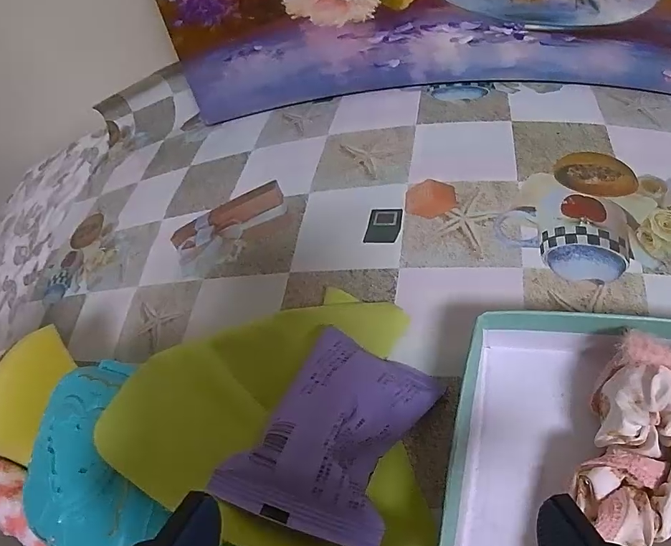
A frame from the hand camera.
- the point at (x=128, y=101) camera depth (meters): 0.455
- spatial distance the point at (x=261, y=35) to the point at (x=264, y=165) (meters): 0.120
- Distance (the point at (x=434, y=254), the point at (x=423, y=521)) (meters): 0.138
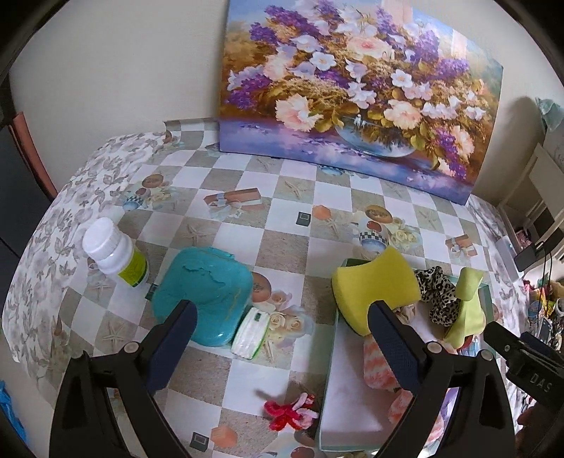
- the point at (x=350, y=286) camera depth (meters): 0.206
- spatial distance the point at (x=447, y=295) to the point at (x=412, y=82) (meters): 0.367
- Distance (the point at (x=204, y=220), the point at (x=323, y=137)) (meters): 0.262
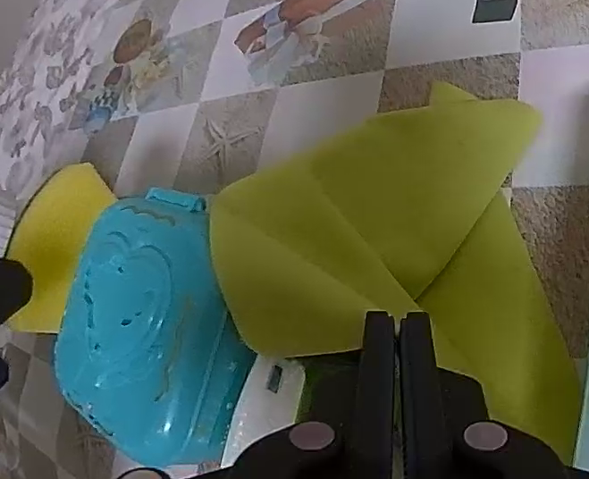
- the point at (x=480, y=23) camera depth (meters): 0.219
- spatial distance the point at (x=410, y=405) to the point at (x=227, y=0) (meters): 0.330
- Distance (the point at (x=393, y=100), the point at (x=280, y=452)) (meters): 0.190
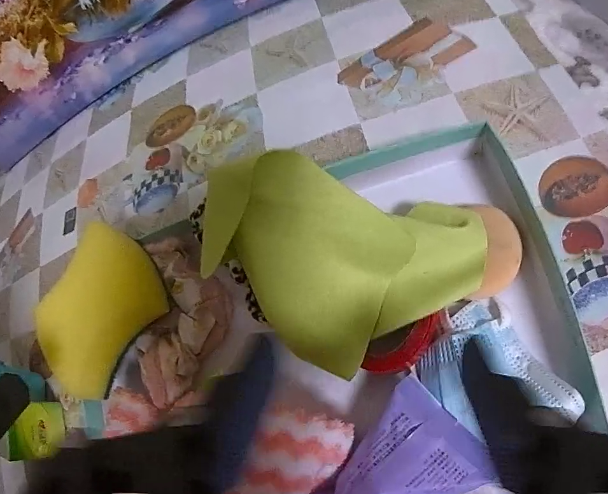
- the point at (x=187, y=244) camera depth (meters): 0.238
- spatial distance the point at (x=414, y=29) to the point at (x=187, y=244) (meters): 0.226
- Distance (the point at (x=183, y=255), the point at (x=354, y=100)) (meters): 0.153
